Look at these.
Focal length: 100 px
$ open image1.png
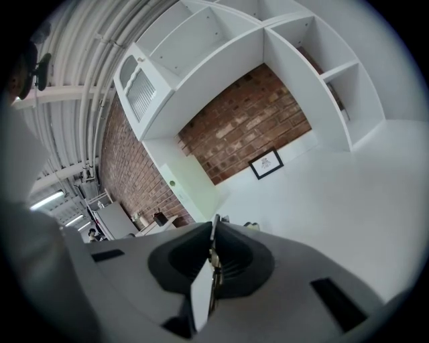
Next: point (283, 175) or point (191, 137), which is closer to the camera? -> point (283, 175)
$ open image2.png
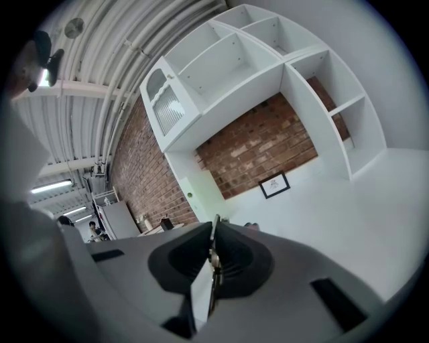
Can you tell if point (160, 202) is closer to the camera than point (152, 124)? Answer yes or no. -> no
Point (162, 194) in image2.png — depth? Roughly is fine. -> 109 centimeters
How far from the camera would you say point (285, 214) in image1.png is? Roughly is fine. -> 22 centimeters
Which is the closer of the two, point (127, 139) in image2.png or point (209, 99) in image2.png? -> point (209, 99) in image2.png
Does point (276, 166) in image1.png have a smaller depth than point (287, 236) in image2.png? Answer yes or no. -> no
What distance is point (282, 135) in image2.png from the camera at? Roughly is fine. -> 54 centimeters
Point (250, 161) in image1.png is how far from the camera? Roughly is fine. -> 50 centimeters
